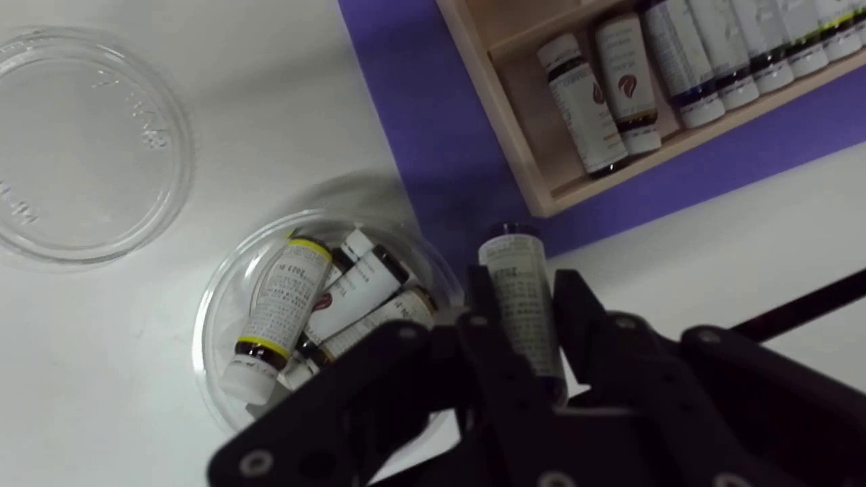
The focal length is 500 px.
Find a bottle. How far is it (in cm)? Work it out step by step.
Location: (576, 88)
Edges: (553, 40), (612, 172)
Apparent size = sqrt((612 - 553)**2 + (172 - 40)**2) = 145 px
Physical size ~ 7.9 cm
Depth = focal length * physical size / apparent size = 500 * 7.9 / 145 = 27.2 cm
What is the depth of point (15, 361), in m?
0.261
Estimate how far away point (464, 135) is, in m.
0.286
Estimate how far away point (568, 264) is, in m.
0.302
